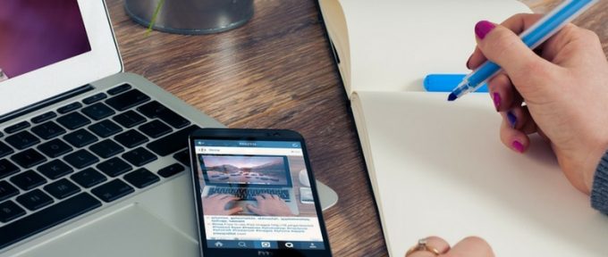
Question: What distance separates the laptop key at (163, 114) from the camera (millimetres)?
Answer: 726 mm.

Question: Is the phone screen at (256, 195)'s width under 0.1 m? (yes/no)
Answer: Yes.

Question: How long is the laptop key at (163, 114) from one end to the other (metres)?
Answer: 0.029 m.

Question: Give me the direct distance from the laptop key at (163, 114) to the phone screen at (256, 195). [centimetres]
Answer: 9.8 cm.

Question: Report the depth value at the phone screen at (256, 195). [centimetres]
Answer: 65.5 cm.

